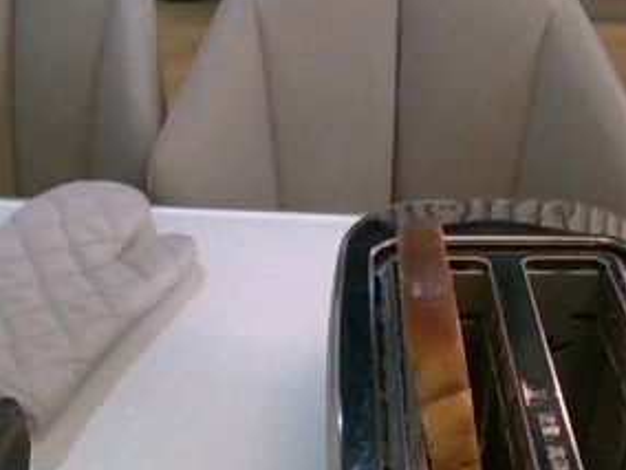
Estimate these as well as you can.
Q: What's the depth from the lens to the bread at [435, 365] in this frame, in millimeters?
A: 308
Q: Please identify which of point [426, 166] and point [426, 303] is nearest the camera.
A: point [426, 303]
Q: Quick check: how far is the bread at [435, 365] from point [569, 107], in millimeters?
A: 629
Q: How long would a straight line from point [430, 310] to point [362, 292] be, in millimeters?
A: 69
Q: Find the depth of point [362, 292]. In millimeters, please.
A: 384
